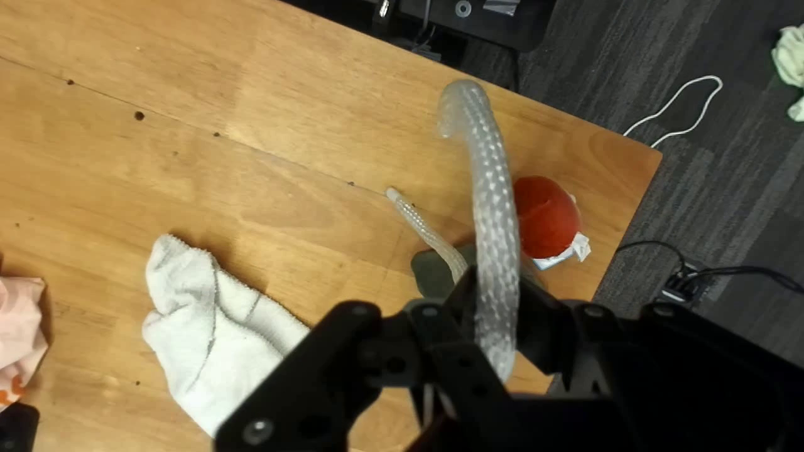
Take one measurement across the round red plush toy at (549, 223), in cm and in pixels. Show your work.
Physical size ≈ 7.7 cm
Opposite edges: (542, 177), (554, 256)
Size in the image = √((554 − 542)² + (256 − 177)²) = 80 px
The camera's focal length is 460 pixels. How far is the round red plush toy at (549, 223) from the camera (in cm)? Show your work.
Distance from the camera = focal length × physical size ÷ size in the image = 460 × 7.7 ÷ 80 = 44.3 cm
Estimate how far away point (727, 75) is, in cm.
146.3
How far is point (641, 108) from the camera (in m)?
1.48
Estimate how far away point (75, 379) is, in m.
0.53
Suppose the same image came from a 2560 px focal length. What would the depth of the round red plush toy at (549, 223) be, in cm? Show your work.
Distance from the camera = focal length × physical size ÷ size in the image = 2560 × 7.7 ÷ 80 = 246.4 cm
